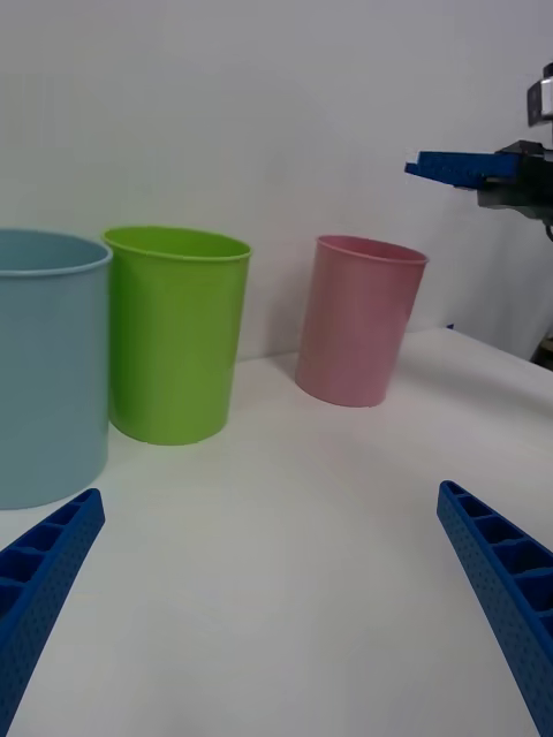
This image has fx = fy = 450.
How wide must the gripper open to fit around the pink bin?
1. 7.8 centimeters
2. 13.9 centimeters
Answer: 2
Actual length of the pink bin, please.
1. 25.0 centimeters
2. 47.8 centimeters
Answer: 1
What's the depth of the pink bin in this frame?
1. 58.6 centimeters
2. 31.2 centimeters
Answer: 1
